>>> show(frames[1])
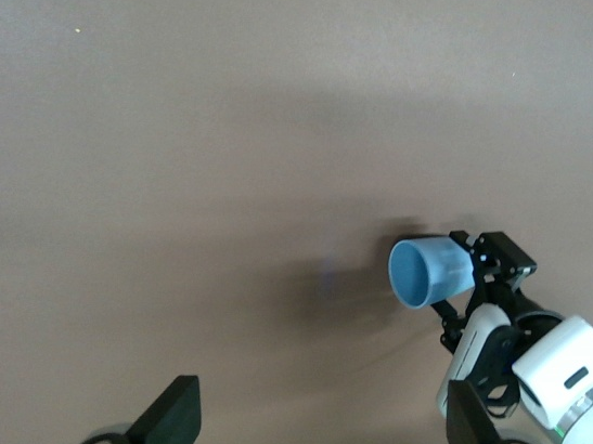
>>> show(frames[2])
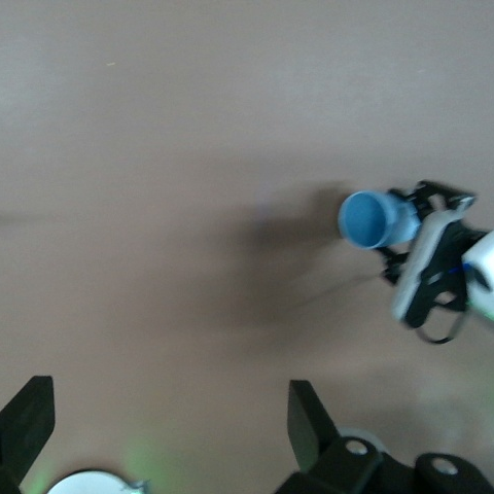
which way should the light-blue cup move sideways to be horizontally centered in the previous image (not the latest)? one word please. left
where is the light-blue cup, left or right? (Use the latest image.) right
